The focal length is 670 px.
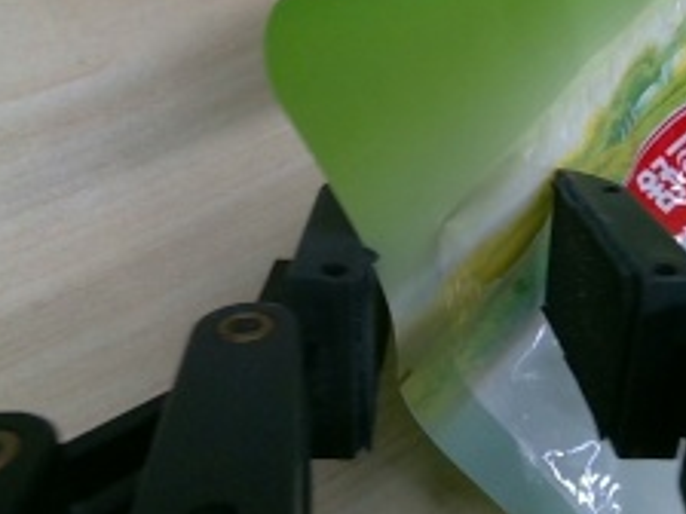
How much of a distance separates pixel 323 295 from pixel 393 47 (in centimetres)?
4.5

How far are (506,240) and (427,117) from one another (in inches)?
0.96

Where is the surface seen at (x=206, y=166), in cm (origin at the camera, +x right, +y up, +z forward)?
(-2.5, 1.7, 12.6)

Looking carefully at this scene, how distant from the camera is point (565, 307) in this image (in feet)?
0.319

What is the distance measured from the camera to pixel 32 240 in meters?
0.119

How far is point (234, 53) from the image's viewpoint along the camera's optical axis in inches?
5.17

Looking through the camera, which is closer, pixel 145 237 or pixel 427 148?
pixel 427 148

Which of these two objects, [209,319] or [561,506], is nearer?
[209,319]

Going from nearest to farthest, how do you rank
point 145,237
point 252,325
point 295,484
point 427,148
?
point 295,484
point 252,325
point 427,148
point 145,237

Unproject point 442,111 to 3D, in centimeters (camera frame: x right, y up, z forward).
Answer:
(1.6, 2.3, 10.2)

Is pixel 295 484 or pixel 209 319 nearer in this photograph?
pixel 295 484

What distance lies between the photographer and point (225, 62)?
13.1 centimetres

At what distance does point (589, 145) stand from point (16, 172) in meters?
0.100

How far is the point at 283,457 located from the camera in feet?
0.189

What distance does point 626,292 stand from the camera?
0.249ft

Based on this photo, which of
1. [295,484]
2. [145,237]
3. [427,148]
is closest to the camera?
[295,484]

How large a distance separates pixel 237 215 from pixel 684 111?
8.9 cm

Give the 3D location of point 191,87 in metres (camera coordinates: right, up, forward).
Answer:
(-0.028, 0.032, 0.129)

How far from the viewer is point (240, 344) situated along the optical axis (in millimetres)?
73

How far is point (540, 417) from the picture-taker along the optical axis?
11.8 cm

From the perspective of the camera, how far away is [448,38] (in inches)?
4.13

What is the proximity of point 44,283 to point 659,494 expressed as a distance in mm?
113
